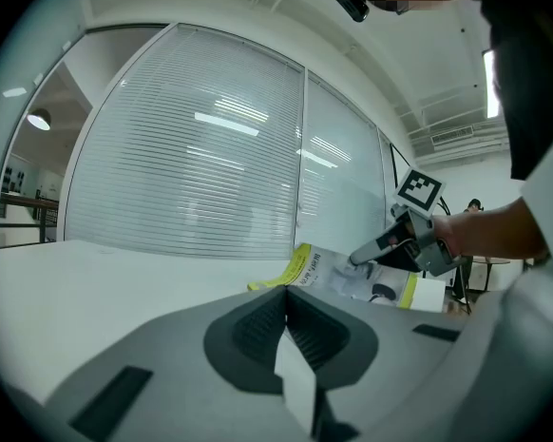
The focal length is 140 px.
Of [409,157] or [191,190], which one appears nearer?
[191,190]

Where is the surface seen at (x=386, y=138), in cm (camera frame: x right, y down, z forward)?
(135.6, -101.8, 133.6)

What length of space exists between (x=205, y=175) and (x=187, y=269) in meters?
0.380

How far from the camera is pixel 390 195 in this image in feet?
4.134

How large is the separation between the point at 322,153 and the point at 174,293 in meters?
1.037

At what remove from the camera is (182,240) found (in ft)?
1.654

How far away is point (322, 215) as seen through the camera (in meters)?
0.827

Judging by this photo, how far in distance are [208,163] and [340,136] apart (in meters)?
0.999

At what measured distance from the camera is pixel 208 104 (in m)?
0.552

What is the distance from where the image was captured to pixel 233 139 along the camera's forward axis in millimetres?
611

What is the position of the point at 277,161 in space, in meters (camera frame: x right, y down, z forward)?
(0.006, -0.314, 0.714)

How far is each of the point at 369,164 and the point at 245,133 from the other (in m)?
1.140

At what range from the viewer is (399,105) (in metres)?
1.574

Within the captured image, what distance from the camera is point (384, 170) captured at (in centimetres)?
123.6

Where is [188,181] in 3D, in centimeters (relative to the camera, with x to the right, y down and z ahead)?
(-35.9, -15.9, 52.2)

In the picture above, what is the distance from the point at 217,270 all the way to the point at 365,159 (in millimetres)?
1415

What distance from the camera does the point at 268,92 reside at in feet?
2.317

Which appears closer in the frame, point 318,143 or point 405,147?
point 318,143

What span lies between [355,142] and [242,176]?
3.566 ft

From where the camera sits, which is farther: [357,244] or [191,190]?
[357,244]

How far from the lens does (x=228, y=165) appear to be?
600 mm

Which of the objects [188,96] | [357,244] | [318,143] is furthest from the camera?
[357,244]

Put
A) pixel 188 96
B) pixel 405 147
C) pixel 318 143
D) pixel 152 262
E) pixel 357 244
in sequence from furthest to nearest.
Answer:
pixel 405 147, pixel 357 244, pixel 318 143, pixel 188 96, pixel 152 262
